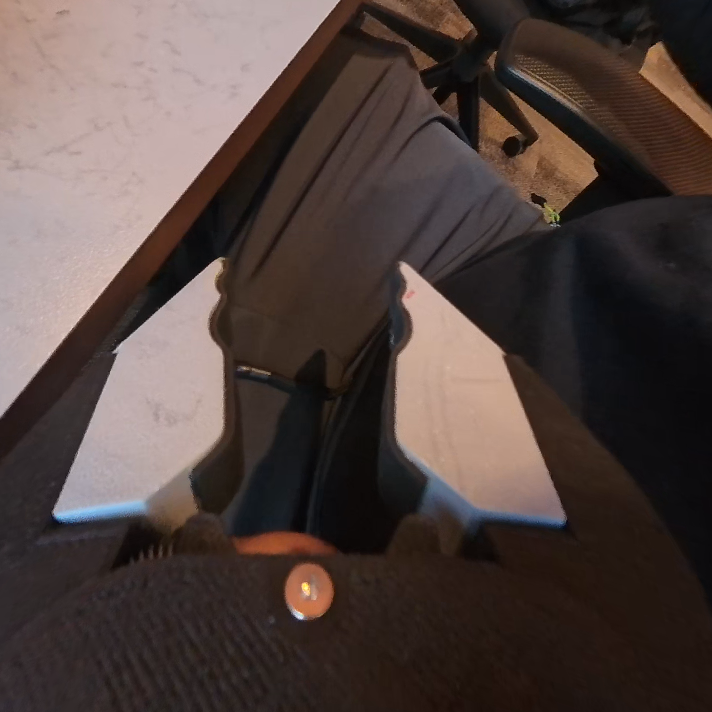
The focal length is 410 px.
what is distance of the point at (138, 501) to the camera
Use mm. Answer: 63 mm.
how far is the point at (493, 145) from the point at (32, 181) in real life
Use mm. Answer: 1435 mm.
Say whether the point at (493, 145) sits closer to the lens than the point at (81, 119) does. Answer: No.
